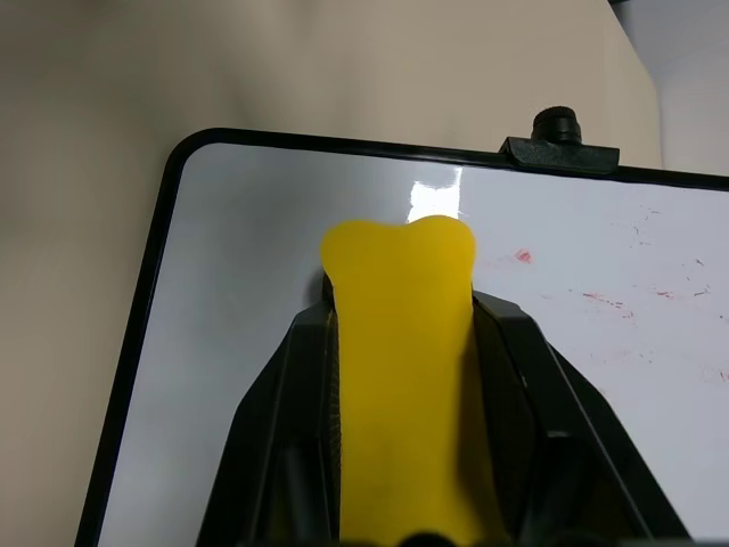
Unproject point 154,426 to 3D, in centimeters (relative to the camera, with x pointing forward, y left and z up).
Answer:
(9.2, 4.2, -3.2)

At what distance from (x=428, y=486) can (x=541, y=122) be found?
98 millimetres

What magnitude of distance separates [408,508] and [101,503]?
0.198 ft

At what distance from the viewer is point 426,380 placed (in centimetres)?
8.6

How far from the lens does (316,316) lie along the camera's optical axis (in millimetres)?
90

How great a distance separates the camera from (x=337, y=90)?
0.189 m

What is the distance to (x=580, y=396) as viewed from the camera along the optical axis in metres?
0.067

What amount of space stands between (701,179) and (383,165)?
86 millimetres

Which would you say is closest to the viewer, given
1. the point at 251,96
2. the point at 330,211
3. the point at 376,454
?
the point at 376,454

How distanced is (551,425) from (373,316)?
0.129ft

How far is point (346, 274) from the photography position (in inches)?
3.69

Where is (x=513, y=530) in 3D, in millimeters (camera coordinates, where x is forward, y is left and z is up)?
(71, -25, -41)

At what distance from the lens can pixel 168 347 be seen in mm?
97

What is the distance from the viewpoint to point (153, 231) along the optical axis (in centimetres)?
10.4

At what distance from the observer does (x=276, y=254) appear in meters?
0.107

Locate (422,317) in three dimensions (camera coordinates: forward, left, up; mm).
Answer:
(90, -13, -9)

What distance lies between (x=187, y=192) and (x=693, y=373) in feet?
0.422

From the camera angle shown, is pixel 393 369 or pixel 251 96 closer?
pixel 393 369

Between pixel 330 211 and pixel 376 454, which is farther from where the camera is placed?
pixel 330 211

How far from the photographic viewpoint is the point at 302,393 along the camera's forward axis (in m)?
0.067

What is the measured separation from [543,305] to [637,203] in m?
0.039

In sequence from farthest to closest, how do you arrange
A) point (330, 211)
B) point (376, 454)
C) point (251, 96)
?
point (251, 96)
point (330, 211)
point (376, 454)

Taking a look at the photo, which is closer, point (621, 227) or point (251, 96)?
point (621, 227)
